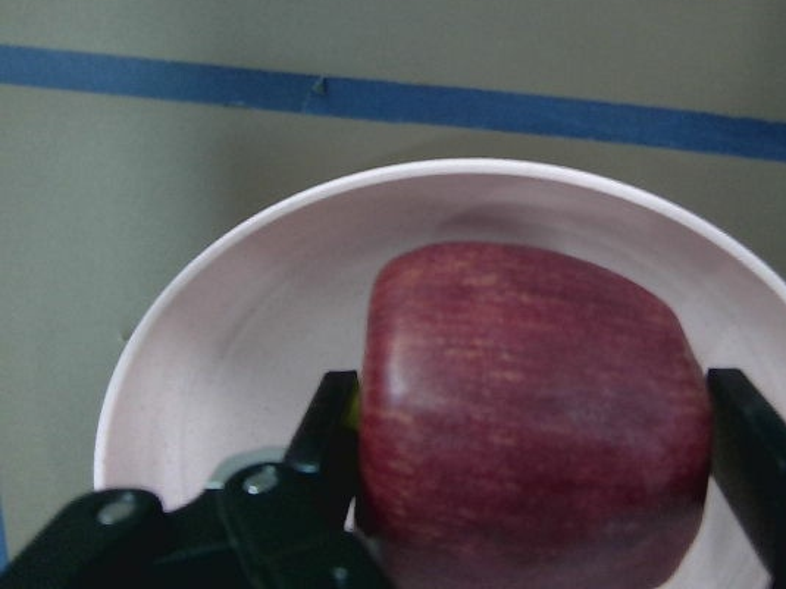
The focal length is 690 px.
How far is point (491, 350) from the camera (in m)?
0.124
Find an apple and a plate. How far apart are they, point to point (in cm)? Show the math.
Apple: at (536, 412), depth ≈ 12.2 cm
Plate: at (224, 362), depth ≈ 17.8 cm
Offset in the image plane ≈ 7.6 cm
Depth offset = 17.8 - 12.2 = 5.6 cm
Distance = √(offset in the image plane² + depth offset²) = √(7.6² + 5.6²) = 9.4 cm
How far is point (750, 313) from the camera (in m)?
0.159
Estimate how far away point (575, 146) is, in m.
0.171
